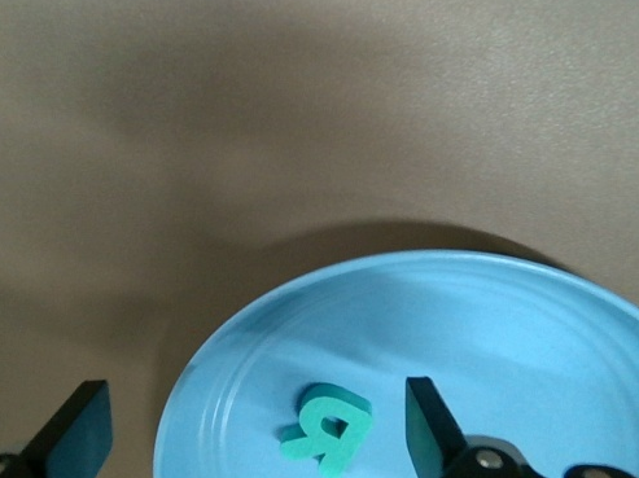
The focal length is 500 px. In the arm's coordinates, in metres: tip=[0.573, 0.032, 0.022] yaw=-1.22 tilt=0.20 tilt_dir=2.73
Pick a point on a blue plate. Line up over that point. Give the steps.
Blue plate: pixel (522, 318)
Spot straight below the gripper: (268, 354)
Offset right in the image ~ 0.088 m
Offset up in the image ~ 0.018 m
Image right, in the arm's axes = (cos(yaw), sin(yaw)) = (cos(-1.22), sin(-1.22)) = (0.344, -0.939)
Image up, in the arm's axes = (-sin(yaw), cos(yaw)) = (0.939, 0.344)
Move = offset right * image right + offset up * image up = 0.088 * (0.344, -0.939) + 0.018 * (0.939, 0.344) = (0.047, -0.076) m
Target = tip + move = (0.573, 0.032) + (0.047, -0.076) = (0.620, -0.044) m
Length of the move = sqrt(0.047**2 + (-0.076)**2) = 0.089 m
Lined up before the move (within 0.02 m)? 0.089 >= 0.02, so no
